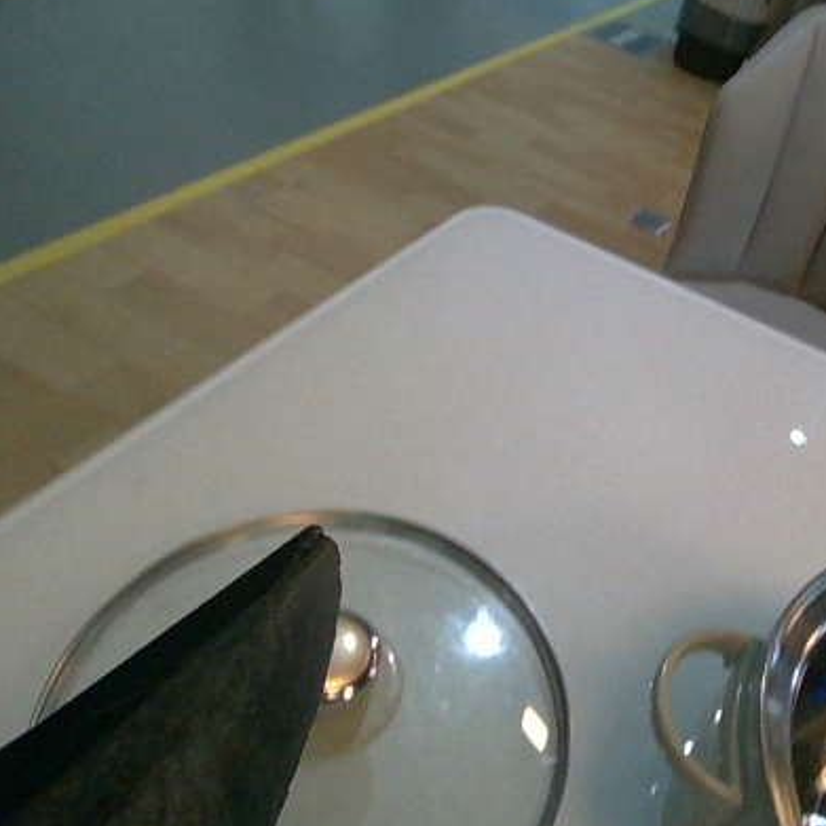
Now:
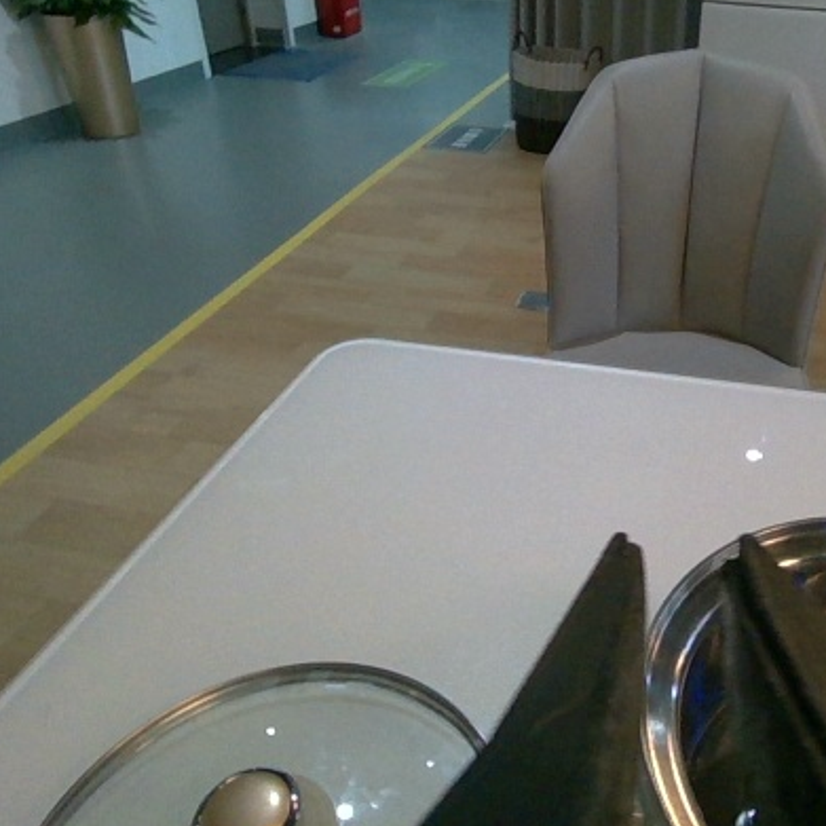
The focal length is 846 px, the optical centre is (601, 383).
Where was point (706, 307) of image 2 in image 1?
out of view
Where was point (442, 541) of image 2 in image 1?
[548, 438]
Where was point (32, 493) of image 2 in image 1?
[130, 256]
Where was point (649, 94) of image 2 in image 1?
out of view
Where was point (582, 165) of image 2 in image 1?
[758, 101]
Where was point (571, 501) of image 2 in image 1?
[681, 439]
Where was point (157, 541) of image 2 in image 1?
[275, 349]
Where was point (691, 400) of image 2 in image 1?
[820, 376]
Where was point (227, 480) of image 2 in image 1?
[352, 310]
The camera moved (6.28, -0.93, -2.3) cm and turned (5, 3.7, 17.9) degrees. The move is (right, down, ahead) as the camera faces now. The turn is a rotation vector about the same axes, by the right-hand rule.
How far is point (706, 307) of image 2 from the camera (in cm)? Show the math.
Same point in image 1: out of view, so can't triangulate
Estimated depth ≈ 150.2 cm
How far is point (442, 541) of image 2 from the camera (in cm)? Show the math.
Same point in image 1: (548, 438)
Lens distortion: small
With the camera's turn undone = (548, 438) rotated by (-5, -3.7, -17.9) degrees = (524, 535)
Disparity in x = 524 - 442 = 82 px
Pixels from centre = 524 - 601 = -77 px
Depth = (focal length * move right - pixels from centre * move ahead) / disparity = (846 * 6.28 - (-77) * (-2.3)) / 82 = (5312.88 - 177.1) / 82 = 5135.78 / 82 = 62.6 cm
